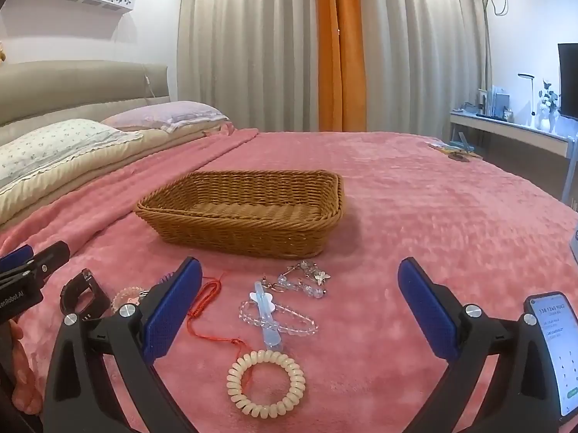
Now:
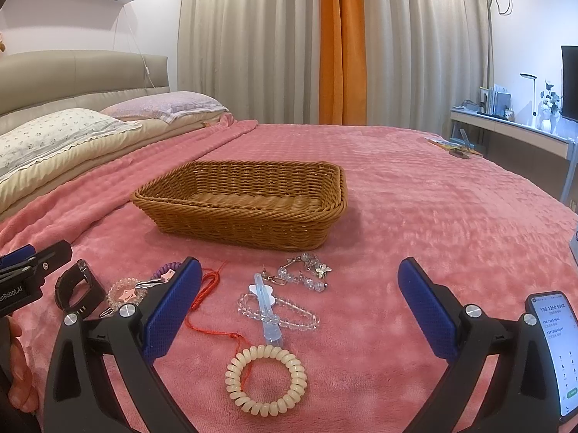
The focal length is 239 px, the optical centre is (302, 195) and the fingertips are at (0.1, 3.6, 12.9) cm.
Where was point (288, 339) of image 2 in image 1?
[287, 344]
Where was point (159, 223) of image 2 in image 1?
[162, 233]
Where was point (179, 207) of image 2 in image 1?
[181, 217]
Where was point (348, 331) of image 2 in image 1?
[347, 337]
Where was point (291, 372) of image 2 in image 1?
[290, 376]
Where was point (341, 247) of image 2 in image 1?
[340, 254]
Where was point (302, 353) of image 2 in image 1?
[301, 358]
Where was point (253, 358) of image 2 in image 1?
[253, 362]
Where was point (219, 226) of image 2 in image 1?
[220, 235]
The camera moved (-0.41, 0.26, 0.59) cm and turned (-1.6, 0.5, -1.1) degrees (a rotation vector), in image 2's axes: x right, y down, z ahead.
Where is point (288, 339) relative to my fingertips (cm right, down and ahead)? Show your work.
Same point in image 1: (287, 344)
Lens distortion: too large to triangulate
Depth ≈ 15.8 cm
Right of the camera ≈ -1.1 cm
Down from the camera ≈ 11.0 cm
Offset = (right, down, depth) - fingertips = (-1.1, 11.0, 15.8) - (0.1, 3.6, 12.9) = (-1.2, 7.4, 2.9) cm
Between the fingers? no
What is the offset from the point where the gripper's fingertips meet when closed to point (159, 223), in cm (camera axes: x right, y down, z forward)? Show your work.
Same point in image 1: (162, 233)
Lens distortion: too large to triangulate
Depth ≈ 28.4 cm
Right of the camera ≈ -19.5 cm
Down from the camera ≈ 3.8 cm
Offset = (right, down, depth) - fingertips = (-19.5, 3.8, 28.4) - (0.1, 3.6, 12.9) = (-19.6, 0.2, 15.5) cm
Between the fingers? no
